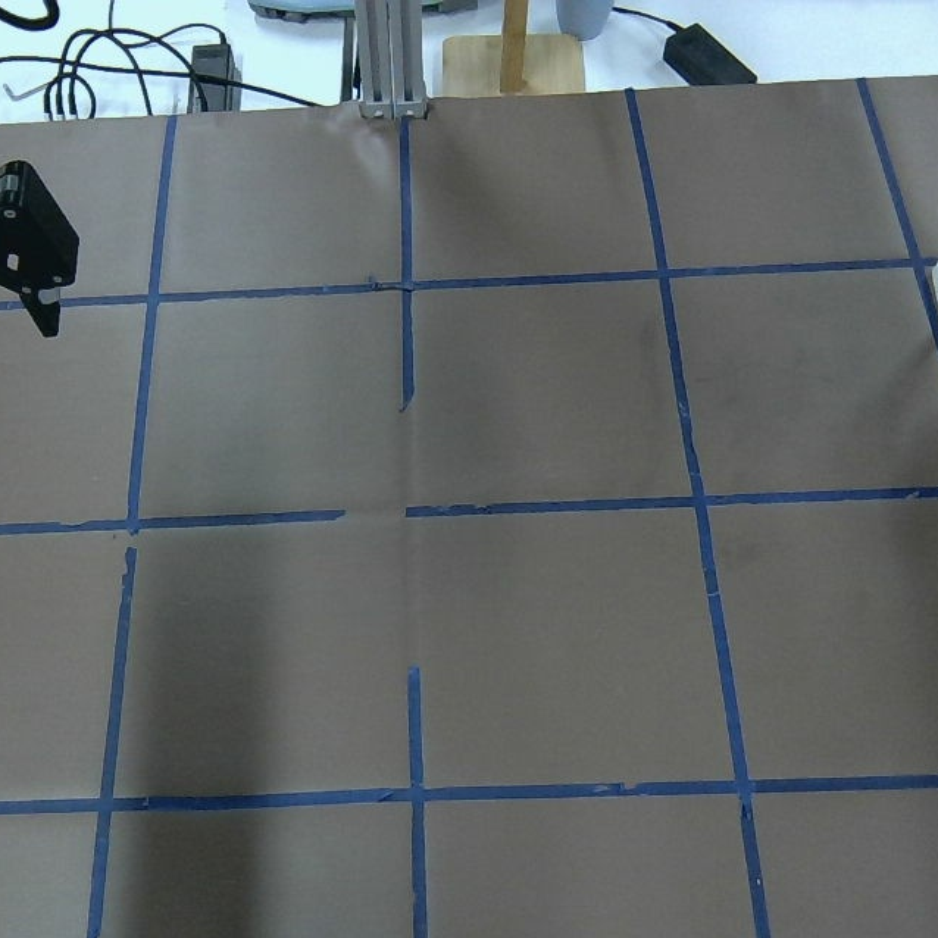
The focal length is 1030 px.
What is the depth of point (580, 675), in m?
0.820
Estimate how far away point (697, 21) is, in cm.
121.0
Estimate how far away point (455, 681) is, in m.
0.823
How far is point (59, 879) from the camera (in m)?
0.775
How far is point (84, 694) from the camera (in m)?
0.832
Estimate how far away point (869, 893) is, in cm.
74.1
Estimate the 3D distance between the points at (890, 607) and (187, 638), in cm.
57.1
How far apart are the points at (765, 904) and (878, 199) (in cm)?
67.2
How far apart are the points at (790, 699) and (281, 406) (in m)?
0.498
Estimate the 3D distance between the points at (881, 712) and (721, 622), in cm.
13.5
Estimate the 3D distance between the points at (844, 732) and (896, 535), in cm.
17.6
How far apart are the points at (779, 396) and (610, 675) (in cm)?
30.5
